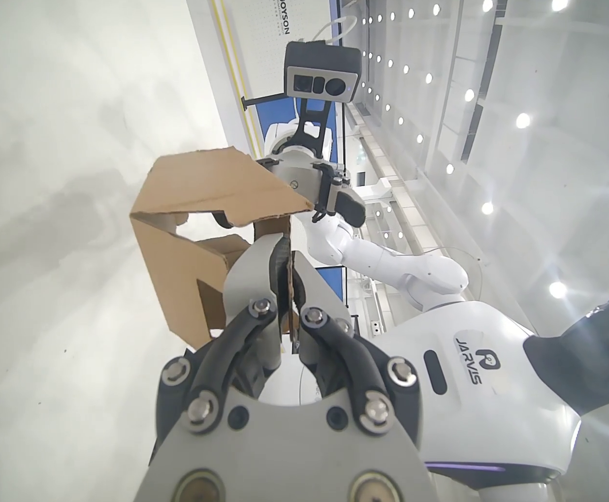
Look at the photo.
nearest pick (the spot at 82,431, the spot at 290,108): The spot at 82,431
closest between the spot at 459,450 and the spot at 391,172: The spot at 459,450
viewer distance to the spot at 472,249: 4.6 metres
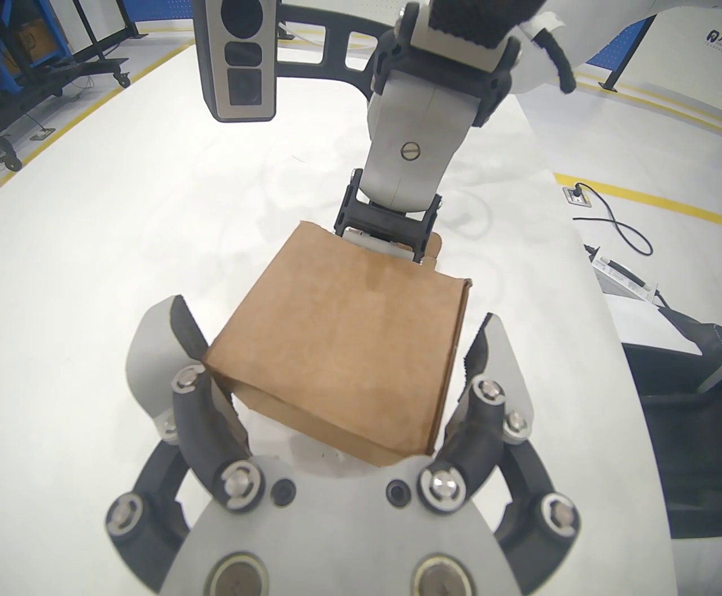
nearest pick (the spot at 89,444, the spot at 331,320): The spot at 331,320
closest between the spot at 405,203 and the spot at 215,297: The spot at 405,203
